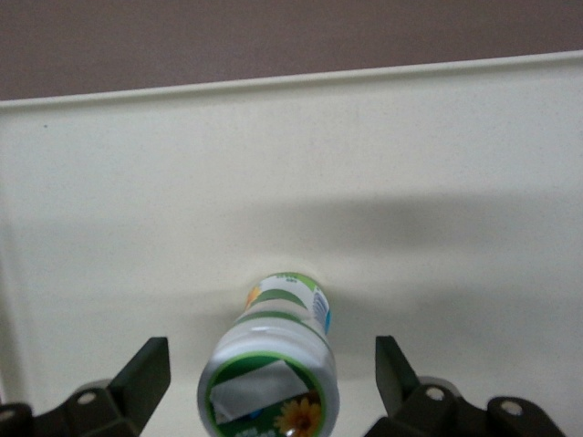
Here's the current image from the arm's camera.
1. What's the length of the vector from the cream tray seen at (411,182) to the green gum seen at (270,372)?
12.8 cm.
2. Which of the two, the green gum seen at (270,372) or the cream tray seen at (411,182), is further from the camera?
The cream tray.
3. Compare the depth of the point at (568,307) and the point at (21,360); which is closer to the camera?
The point at (568,307).
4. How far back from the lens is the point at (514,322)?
20.3 cm.
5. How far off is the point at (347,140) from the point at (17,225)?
21.0 cm.
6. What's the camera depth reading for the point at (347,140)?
19.6 cm.
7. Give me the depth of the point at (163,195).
21.0 cm.
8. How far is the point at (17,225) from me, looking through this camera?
22.0 cm.
